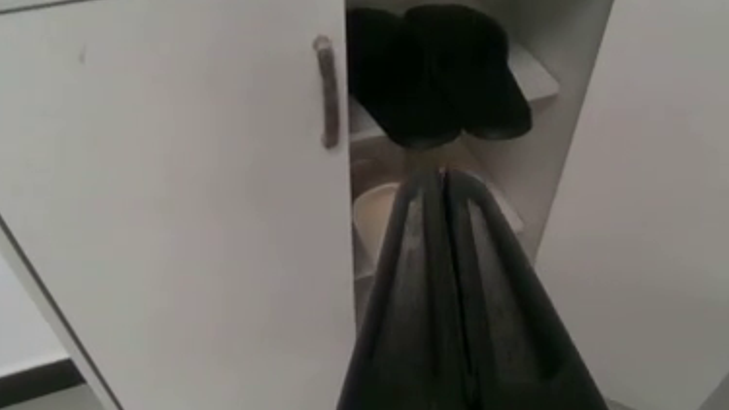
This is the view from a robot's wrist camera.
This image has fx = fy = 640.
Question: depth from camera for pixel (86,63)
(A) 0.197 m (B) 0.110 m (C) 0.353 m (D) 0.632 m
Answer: (C) 0.353 m

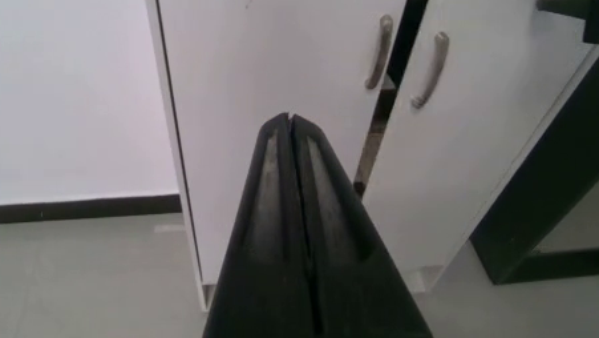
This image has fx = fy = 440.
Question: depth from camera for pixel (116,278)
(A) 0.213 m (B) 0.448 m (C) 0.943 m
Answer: (C) 0.943 m

